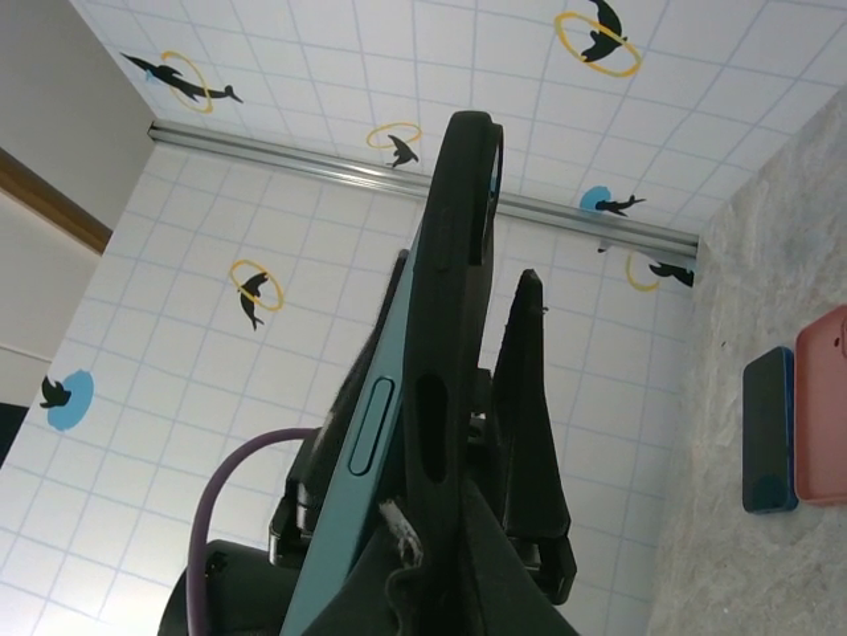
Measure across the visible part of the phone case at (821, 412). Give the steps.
Actual size: about 15.1 cm
Opposite edges: (821, 317), (821, 504)
Size in pixels = 504 - 317 = 187 px
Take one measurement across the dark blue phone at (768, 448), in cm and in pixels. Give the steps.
Actual size: about 14.6 cm
Opposite edges: (766, 354), (770, 512)
Size in pixels = sqrt((770 - 766)^2 + (512 - 354)^2) = 158 px
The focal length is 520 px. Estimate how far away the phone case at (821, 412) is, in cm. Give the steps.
Distance = focal length * actual size / size in pixels = 520 * 15.1 / 187 = 42.0 cm
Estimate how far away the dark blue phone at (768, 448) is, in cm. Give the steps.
Distance = focal length * actual size / size in pixels = 520 * 14.6 / 158 = 48.1 cm
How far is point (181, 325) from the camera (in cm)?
83.1
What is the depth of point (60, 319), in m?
2.080
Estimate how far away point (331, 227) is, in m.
0.877
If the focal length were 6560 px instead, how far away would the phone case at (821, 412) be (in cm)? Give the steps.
Distance = focal length * actual size / size in pixels = 6560 * 15.1 / 187 = 529.7 cm
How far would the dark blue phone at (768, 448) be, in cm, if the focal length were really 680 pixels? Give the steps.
Distance = focal length * actual size / size in pixels = 680 * 14.6 / 158 = 62.8 cm
